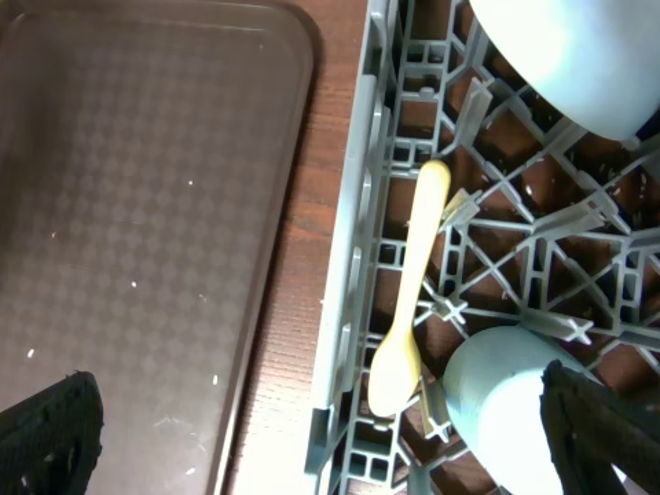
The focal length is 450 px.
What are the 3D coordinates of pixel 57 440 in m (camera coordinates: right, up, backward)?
(-0.049, -0.035, -0.078)

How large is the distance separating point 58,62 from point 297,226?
0.825 ft

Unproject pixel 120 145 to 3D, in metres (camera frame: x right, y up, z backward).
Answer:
(-0.166, 0.081, -0.344)

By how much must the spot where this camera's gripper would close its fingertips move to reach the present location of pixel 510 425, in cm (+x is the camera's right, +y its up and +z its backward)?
(7.7, -3.8, -8.8)

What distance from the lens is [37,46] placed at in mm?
365

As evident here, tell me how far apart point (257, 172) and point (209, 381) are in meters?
0.15

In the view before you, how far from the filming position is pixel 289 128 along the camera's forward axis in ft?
1.05

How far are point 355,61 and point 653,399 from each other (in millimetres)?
281

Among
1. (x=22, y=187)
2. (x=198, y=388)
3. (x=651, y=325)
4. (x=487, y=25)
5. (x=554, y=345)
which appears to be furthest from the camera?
(x=22, y=187)

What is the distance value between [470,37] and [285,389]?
10.01 inches

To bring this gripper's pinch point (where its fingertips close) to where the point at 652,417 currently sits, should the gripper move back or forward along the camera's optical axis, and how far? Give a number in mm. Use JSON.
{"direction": "back", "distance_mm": 22}

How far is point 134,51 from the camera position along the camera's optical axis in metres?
0.35

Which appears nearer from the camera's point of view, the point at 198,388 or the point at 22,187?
the point at 198,388

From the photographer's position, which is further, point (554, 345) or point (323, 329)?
point (554, 345)

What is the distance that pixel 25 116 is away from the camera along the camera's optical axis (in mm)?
361

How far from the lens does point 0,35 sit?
371 millimetres

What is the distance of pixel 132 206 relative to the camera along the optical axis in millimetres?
338

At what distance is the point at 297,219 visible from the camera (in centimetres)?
31.6

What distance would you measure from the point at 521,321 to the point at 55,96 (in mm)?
391

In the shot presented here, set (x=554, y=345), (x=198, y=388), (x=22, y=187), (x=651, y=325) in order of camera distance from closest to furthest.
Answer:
(x=554, y=345), (x=651, y=325), (x=198, y=388), (x=22, y=187)

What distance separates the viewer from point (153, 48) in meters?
0.35

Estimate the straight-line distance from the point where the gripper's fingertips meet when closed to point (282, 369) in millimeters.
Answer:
223

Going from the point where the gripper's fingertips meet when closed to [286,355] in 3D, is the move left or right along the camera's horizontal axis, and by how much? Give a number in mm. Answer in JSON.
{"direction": "left", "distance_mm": 26}

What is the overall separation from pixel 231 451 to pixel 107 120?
0.27 metres

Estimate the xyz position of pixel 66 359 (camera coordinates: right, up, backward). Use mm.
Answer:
(-204, -87, -336)

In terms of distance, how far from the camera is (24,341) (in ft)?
1.13

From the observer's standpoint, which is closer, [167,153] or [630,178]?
[630,178]
